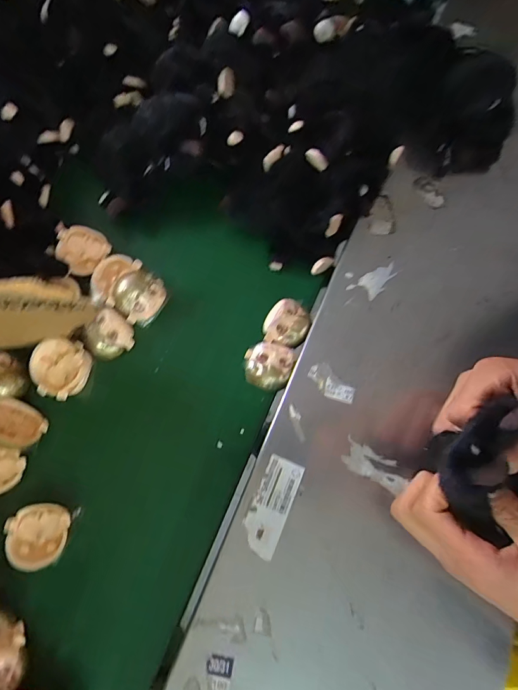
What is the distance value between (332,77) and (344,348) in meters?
0.269

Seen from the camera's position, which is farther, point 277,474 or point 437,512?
point 277,474

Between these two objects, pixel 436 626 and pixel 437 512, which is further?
pixel 436 626

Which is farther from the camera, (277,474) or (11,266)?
(11,266)

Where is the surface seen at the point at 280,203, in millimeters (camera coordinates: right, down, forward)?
(23, -147, 397)

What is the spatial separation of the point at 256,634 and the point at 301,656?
0.122ft

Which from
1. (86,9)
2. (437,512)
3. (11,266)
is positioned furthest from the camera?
(86,9)

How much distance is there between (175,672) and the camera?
0.292m

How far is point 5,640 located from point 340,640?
26.0 centimetres

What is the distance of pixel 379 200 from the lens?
41.5 centimetres

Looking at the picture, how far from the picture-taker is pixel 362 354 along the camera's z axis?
367mm

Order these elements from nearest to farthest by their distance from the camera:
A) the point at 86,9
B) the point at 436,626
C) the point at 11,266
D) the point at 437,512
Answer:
the point at 437,512 < the point at 436,626 < the point at 11,266 < the point at 86,9

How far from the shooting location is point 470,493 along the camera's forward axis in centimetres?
24.4

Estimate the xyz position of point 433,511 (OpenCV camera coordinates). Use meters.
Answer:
(0.118, 0.113, 0.259)

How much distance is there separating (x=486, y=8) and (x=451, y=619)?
86.2 centimetres

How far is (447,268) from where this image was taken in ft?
1.290

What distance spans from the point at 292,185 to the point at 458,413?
0.270 meters

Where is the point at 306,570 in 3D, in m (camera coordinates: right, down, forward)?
(0.039, 0.185, 0.313)

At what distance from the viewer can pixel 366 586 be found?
12.30 inches

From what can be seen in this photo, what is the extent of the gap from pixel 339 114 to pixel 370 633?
0.464 m

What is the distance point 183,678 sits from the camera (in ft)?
0.954

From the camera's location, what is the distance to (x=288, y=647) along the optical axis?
0.977 feet

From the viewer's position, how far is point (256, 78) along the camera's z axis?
15.24 inches
